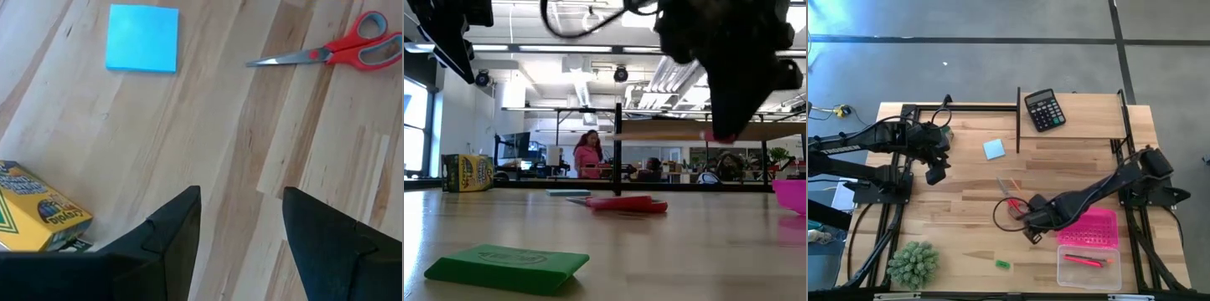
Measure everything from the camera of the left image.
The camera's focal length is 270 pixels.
- fingers to the light-blue notepad near <142, 37> forward along the gripper's axis: 24 cm
- the crayon box near <15, 210> L-R distance from jaws: 17 cm to the left
- distance from fingertips to the red-handled scissors near <337, 52>: 29 cm
- gripper line-up move for the light-blue notepad near <142, 37>: 10 cm to the left, 7 cm up
